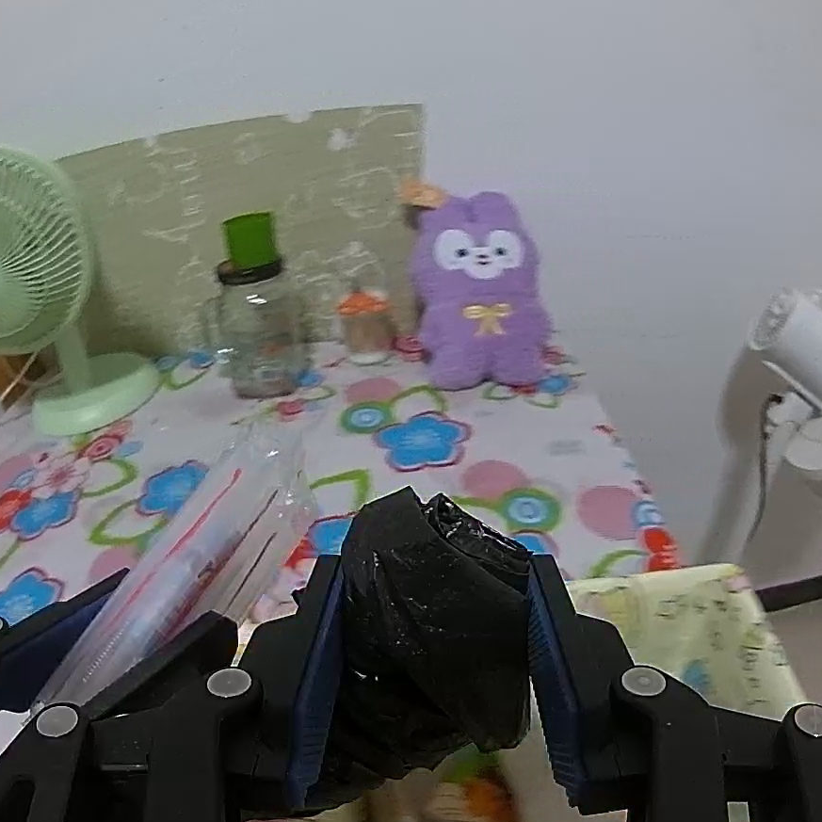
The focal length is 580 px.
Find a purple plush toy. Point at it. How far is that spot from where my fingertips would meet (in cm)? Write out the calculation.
Where the fingertips would meet: pixel (439, 586), depth ≈ 12.9 cm
Purple plush toy: pixel (484, 294), depth ≈ 57.0 cm
Ahead = object depth - fingertip depth = 57.0 - 12.9 = 44.1 cm
Right of the fingertips ≈ 4.9 cm
Down from the fingertips ≈ -16.9 cm
Distance = √(ahead² + right² + down²) = √(44.1² + 4.9² + (-16.9)²) = 47.5 cm
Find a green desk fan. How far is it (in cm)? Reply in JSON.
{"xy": [11, 280], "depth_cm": 41.5}
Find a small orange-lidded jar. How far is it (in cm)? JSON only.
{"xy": [366, 317], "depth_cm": 60.8}
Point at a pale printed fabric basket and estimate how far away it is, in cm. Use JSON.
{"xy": [713, 629], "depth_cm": 24.6}
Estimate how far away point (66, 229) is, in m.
0.42
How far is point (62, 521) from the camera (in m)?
0.43
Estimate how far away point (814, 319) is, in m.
0.56
